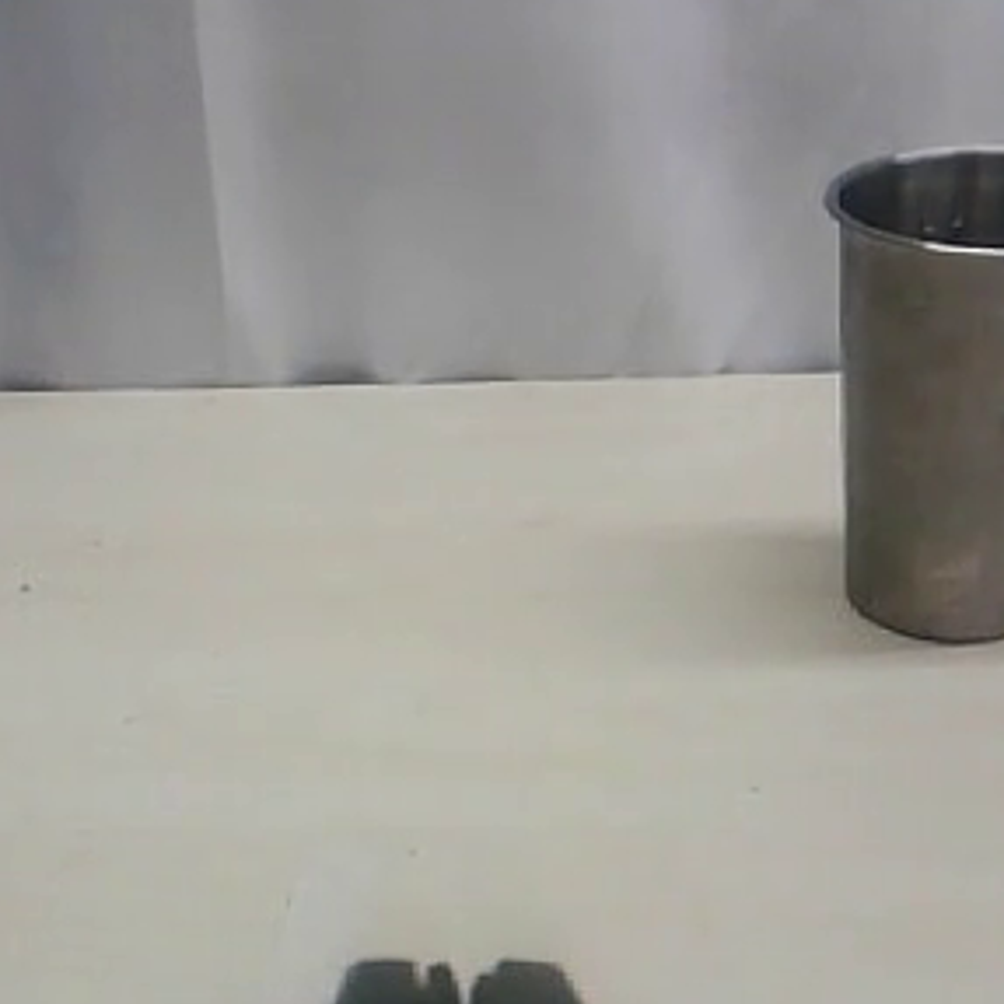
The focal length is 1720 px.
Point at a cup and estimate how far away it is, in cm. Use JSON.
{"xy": [988, 386], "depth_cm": 45.6}
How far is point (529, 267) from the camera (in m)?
0.661
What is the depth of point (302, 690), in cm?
50.4
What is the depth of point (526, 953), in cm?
40.3
